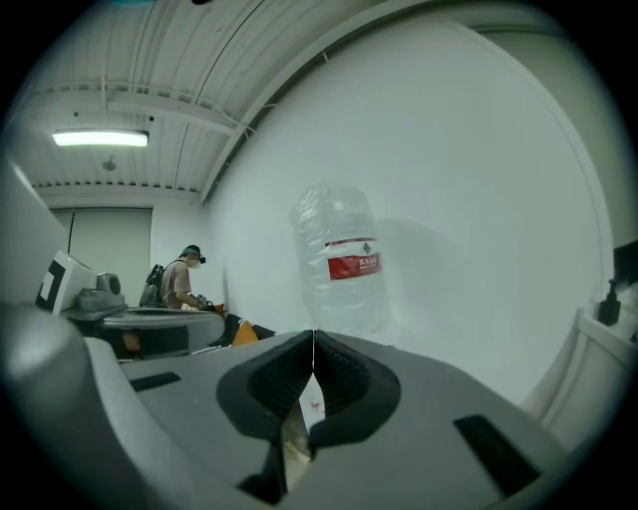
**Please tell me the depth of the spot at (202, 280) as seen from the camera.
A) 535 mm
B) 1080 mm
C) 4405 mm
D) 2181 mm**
D

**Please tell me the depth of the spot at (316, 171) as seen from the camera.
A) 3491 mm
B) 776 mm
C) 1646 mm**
B

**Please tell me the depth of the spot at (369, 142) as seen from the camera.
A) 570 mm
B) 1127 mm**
A

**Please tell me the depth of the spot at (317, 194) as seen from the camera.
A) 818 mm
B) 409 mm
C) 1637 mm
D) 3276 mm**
B

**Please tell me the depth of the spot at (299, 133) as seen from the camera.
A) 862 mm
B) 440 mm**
A

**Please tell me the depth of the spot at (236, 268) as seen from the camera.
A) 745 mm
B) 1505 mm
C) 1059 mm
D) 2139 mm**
B

